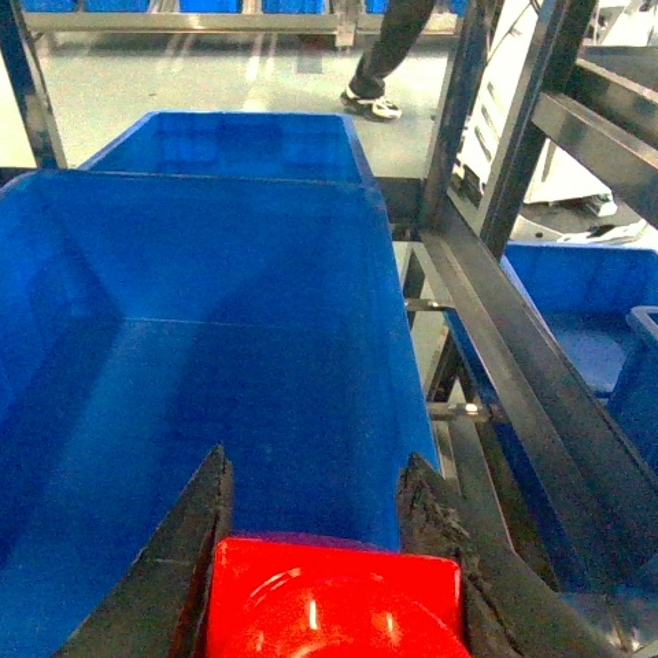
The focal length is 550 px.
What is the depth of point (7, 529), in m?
0.397
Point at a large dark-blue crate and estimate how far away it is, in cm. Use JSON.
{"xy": [237, 144], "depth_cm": 90.1}
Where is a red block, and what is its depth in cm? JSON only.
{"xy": [287, 599], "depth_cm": 6.5}
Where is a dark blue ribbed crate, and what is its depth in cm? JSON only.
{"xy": [603, 287], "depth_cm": 115.2}
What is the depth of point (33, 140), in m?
0.889
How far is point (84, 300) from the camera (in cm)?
57.8
